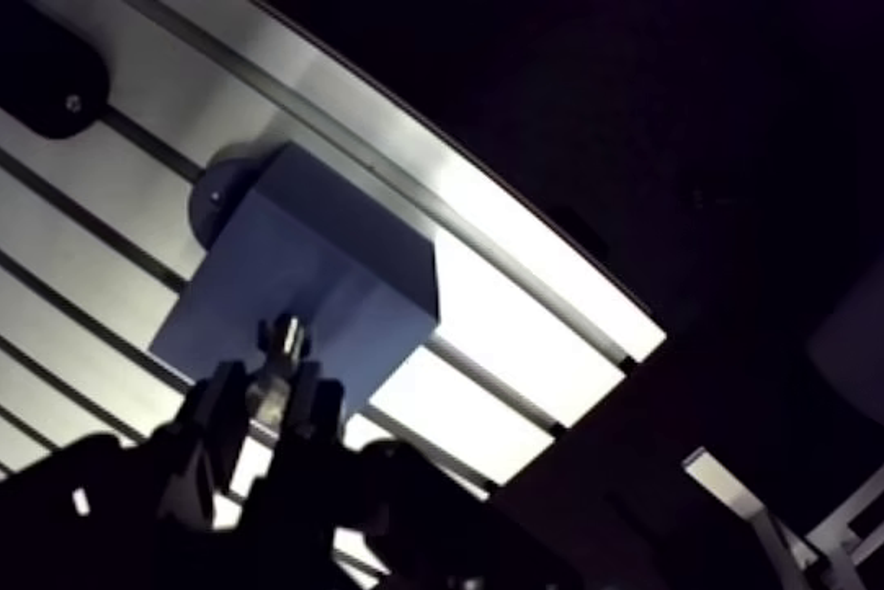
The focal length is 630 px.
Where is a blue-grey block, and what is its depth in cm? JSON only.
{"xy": [317, 259], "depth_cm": 19.4}
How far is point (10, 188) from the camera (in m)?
0.258
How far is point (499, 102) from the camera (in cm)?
109.1
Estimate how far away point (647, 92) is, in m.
1.056
